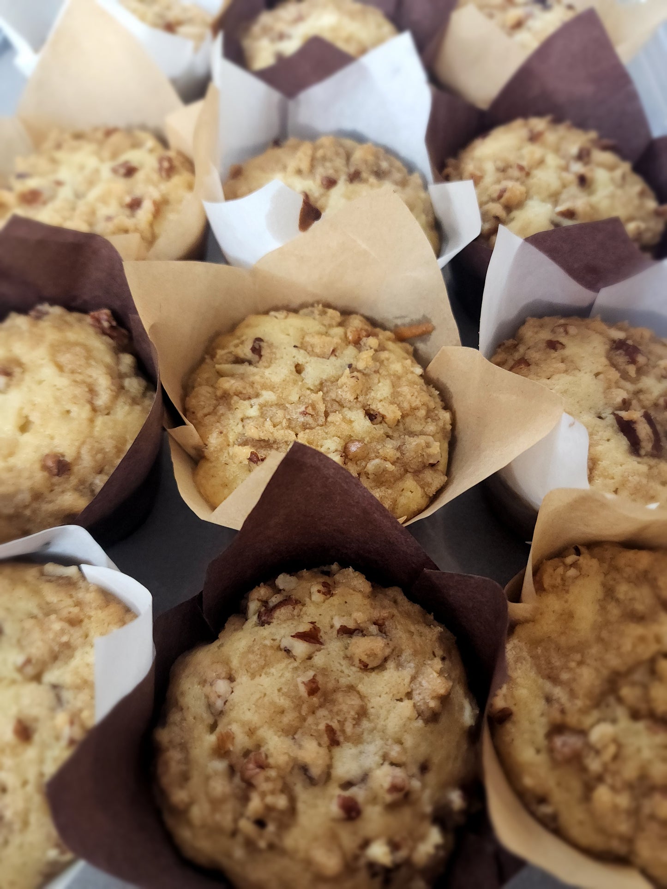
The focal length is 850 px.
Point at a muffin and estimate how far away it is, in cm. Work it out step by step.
Pixel: (318, 404)
Edge pixels: (190, 378), (449, 431)
Size in the image = √((449 - 190)² + (431 - 378)²) = 264 px
True size ≈ 7.2 cm
Depth = focal length · true size / size in the image = 850 · 7.2 / 264 = 23.2 cm
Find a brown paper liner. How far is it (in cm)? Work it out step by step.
Pixel: (342, 281)
Edge pixels: (133, 288), (559, 402)
Size in the image = √((559 - 133)² + (402 - 288)²) = 441 px
True size ≈ 12.1 cm
Depth = focal length · true size / size in the image = 850 · 12.1 / 441 = 23.3 cm
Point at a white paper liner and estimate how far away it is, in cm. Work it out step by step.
Pixel: (319, 112)
Edge pixels: (220, 160), (426, 128)
Size in the image = √((426 - 220)² + (160 - 128)²) = 208 px
True size ≈ 6.8 cm
Depth = focal length · true size / size in the image = 850 · 6.8 / 208 = 27.8 cm
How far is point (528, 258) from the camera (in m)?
0.229
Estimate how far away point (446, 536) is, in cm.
25.1
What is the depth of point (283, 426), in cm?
22.4
